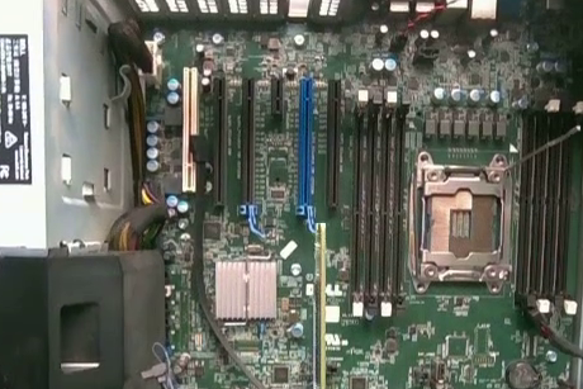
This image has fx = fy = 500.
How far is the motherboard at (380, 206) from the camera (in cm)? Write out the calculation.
Actual size ≈ 29.7 cm
Endpoints: (178, 210), (579, 204)
Size in the image = √((579 - 178)² + (210 - 204)²) = 401 px
Distance from the camera = focal length × actual size / size in the image = 500 × 29.7 / 401 = 37.0 cm
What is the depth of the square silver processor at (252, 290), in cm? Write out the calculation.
Actual size ≈ 4.3 cm
Endpoints: (216, 290), (275, 290)
Size in the image = 275 - 216 = 59 px
Distance from the camera = focal length × actual size / size in the image = 500 × 4.3 / 59 = 36.4 cm
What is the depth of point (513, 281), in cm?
37.4
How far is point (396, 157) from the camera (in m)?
0.36
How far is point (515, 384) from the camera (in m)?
0.37
